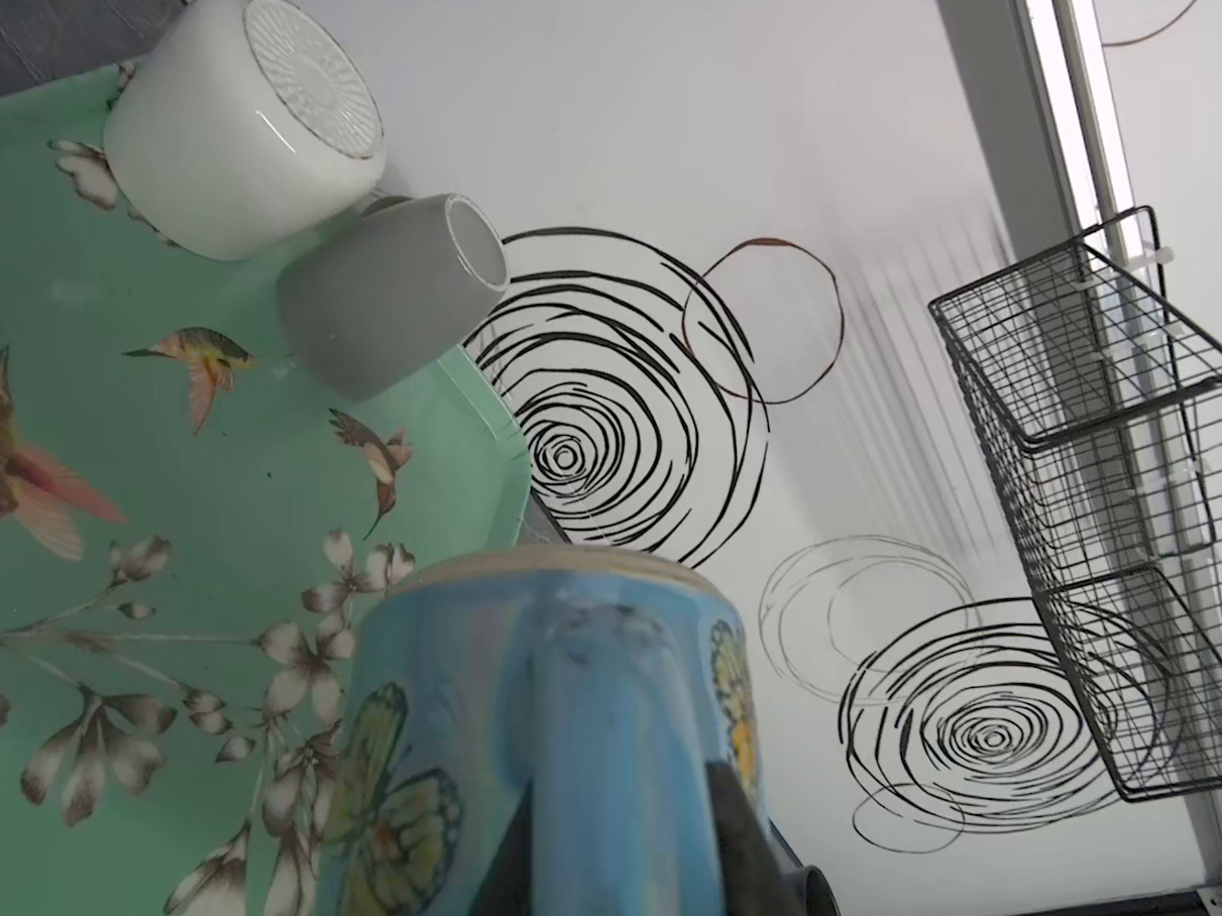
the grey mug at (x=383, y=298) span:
11.8 centimeters
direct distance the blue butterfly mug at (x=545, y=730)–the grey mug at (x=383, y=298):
29.6 centimeters
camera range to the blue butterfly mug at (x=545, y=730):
7.7 centimeters
